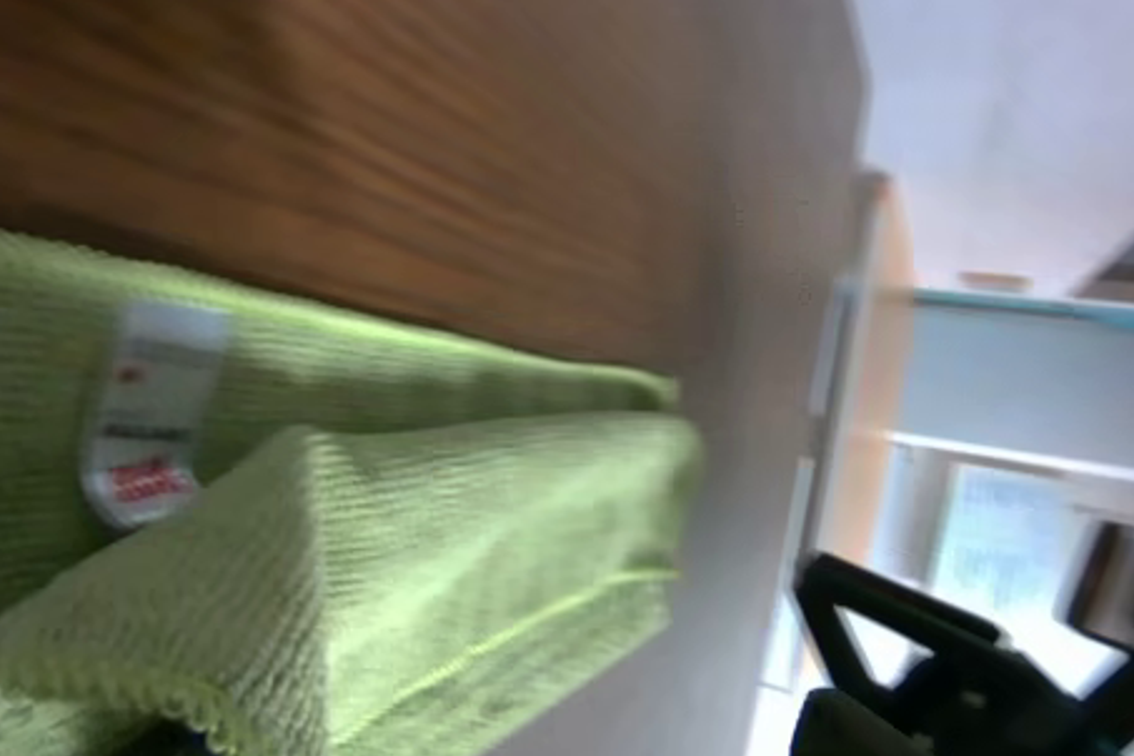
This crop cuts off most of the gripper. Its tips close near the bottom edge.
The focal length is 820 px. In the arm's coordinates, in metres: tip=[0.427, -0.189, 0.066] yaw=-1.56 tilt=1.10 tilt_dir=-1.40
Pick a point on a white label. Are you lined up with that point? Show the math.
White label: pixel (138, 479)
Where the gripper would land if lowered vertically: (79, 578)
Gap right in the image: about 0.012 m
Gap up in the image: about 0.013 m
Image right, in the arm's axes = (cos(yaw), sin(yaw)) = (cos(-1.56), sin(-1.56)) = (0.011, -1.000)
Image up, in the arm's axes = (-sin(yaw), cos(yaw)) = (1.000, 0.011)
Move = gap right * image right + gap up * image up = 0.012 * (0.011, -1.000) + 0.013 * (1.000, 0.011) = (0.013, -0.012) m
Target = tip + move = (0.427, -0.189) + (0.013, -0.012) = (0.440, -0.201) m
Distance to move = sqrt(0.013^2 + (-0.012)^2) = 0.018 m
Lined up (within 0.02 m)? 0.018 < 0.02, so yes
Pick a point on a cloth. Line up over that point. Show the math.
Cloth: pixel (409, 572)
Where the gripper would land if lowered vertically: (79, 578)
Gap right in the image: about 0.057 m
Gap up in the image: about -0.019 m
Image right, in the arm's axes = (cos(yaw), sin(yaw)) = (cos(-1.56), sin(-1.56)) = (0.011, -1.000)
Image up, in the arm's axes = (-sin(yaw), cos(yaw)) = (1.000, 0.011)
Move = gap right * image right + gap up * image up = 0.057 * (0.011, -1.000) + (-0.019) * (1.000, 0.011) = (-0.018, -0.057) m
Target = tip + move = (0.427, -0.189) + (-0.018, -0.057) = (0.409, -0.246) m
Distance to move = sqrt((-0.018)^2 + (-0.057)^2) = 0.060 m
Lined up to begin with (within 0.02 m)? 0.060 >= 0.02, so no
